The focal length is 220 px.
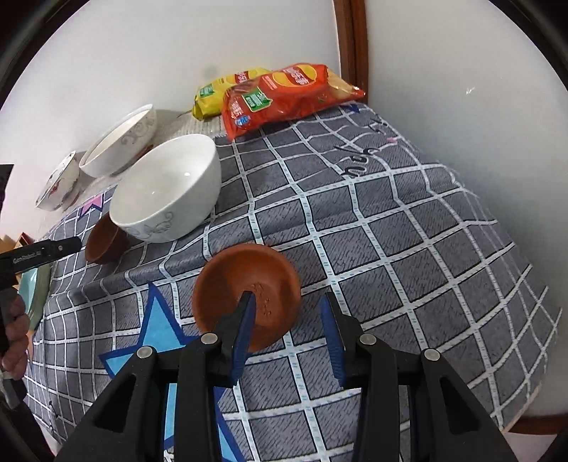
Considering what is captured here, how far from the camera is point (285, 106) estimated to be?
0.787 ft

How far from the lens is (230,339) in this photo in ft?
0.244

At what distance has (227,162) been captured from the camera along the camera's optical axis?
0.778 feet

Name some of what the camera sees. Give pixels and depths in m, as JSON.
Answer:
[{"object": "small brown bowl", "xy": [271, 283], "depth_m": 0.139}, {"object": "grey checked cloth", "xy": [391, 231], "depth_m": 0.164}]

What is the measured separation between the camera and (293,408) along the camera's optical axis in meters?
0.109

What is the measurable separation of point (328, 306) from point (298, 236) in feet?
0.276

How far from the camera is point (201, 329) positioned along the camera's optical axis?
118 millimetres

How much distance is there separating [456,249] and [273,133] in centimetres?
25.8

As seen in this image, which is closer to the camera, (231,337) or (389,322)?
(231,337)

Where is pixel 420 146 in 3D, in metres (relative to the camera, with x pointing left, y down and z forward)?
(-0.262, -0.190, 0.349)

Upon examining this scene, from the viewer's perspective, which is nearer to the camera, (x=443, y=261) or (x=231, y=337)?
(x=231, y=337)

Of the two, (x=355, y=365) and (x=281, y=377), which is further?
(x=281, y=377)

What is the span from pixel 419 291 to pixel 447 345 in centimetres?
4.7

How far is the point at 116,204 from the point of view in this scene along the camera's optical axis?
165mm

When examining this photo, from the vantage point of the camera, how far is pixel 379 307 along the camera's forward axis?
135mm

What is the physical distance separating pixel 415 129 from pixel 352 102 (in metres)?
0.165

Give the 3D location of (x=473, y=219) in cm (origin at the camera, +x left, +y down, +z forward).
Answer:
(-17.4, -2.1, 15.2)

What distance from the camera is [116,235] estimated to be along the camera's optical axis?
17.8cm
